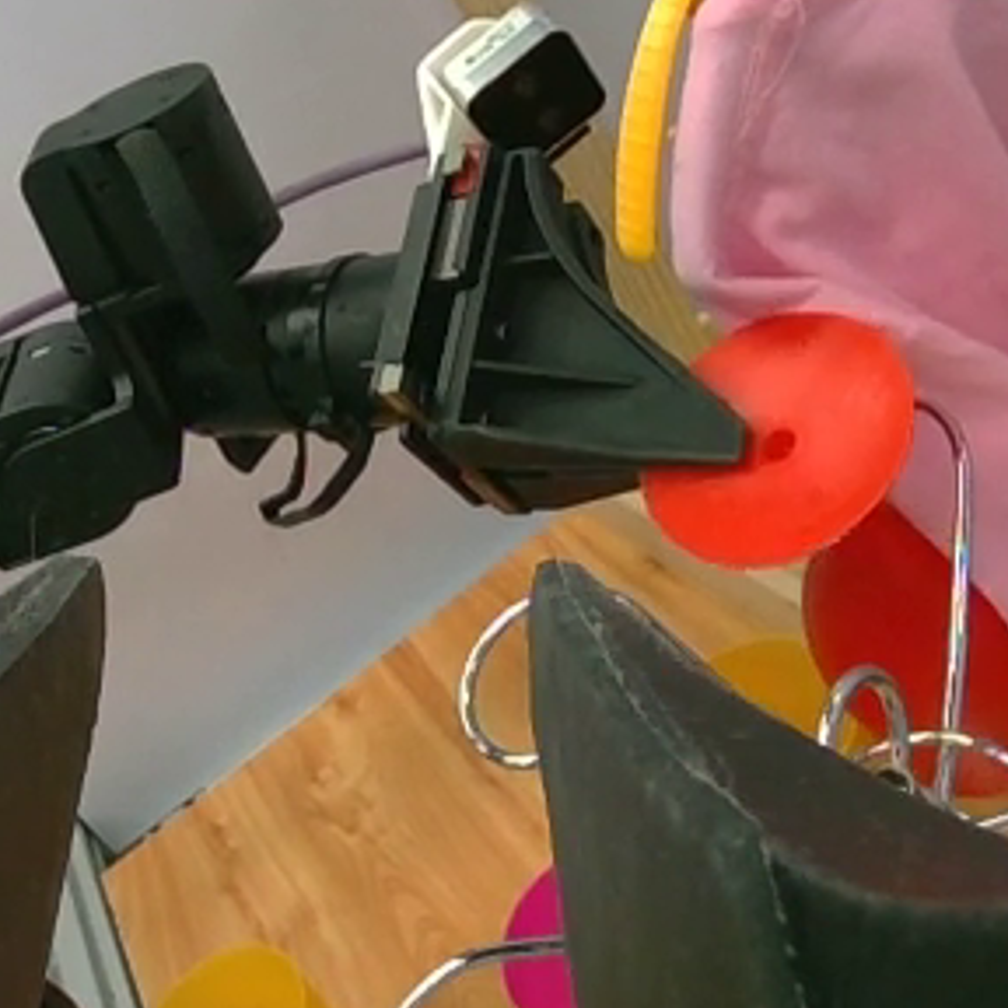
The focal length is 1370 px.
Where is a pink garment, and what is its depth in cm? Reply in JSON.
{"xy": [992, 110], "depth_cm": 36.9}
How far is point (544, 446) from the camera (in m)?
0.377
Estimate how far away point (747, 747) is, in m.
0.093
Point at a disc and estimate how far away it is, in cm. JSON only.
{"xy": [813, 379], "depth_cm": 35.8}
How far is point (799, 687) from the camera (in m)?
0.560
